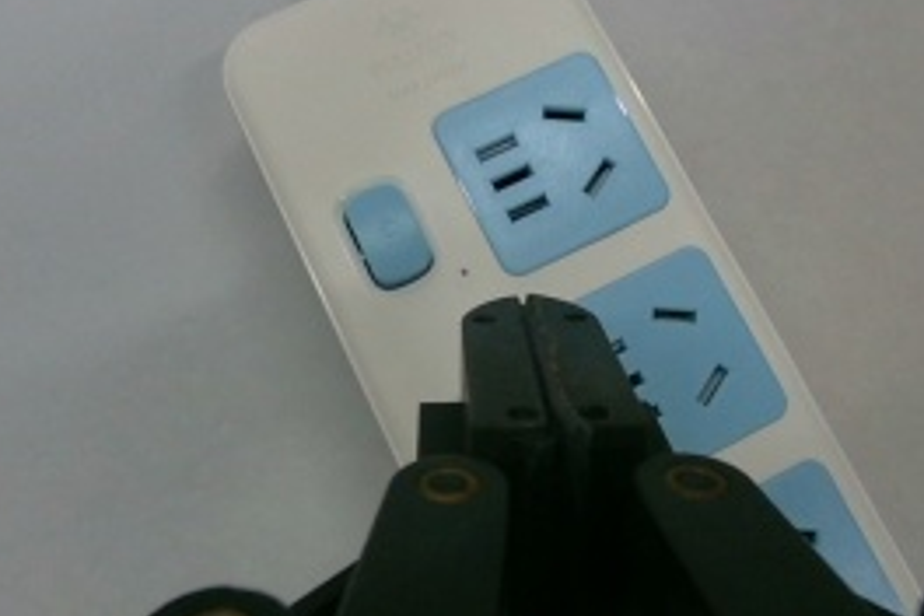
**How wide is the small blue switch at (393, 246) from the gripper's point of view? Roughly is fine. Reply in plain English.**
12 mm

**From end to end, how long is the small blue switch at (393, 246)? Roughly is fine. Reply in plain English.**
18 mm.

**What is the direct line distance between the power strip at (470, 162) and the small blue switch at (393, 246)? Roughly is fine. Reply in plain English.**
Approximately 21 mm.

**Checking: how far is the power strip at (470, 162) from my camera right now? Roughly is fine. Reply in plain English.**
It's about 139 mm away.

